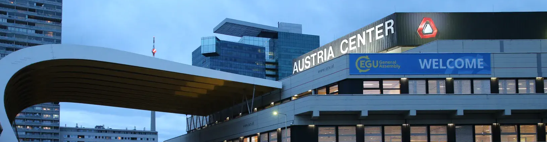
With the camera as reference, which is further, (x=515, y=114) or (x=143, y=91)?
(x=143, y=91)

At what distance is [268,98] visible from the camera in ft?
194

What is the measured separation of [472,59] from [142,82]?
27.1 metres

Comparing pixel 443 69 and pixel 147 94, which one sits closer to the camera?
pixel 443 69

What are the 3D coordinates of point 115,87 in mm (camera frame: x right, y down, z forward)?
(-14507, 1519, 56143)

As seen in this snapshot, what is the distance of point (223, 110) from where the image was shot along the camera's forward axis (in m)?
70.0

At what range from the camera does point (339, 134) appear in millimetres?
47544

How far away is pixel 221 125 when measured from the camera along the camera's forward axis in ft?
210

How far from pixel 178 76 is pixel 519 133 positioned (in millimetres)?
26681

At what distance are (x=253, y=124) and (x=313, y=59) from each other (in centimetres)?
1726

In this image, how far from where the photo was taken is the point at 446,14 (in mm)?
54873

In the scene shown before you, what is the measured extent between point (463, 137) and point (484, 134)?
5.10 feet

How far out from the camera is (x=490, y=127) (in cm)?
4703

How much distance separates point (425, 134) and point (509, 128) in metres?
6.31

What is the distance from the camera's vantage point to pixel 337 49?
6425 cm

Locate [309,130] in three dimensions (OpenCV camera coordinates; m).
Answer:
(2.78, 4.63, 47.64)

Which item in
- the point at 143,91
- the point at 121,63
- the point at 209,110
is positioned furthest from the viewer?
the point at 209,110

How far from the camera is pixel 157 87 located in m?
55.4

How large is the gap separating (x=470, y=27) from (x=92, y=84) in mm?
33622

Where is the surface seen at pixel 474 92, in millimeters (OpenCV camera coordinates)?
(15100, 1590, 46577)

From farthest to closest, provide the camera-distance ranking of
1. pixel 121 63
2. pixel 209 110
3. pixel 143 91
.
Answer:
pixel 209 110 → pixel 143 91 → pixel 121 63

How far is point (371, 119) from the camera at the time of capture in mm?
47384

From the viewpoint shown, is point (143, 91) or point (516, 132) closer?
point (516, 132)
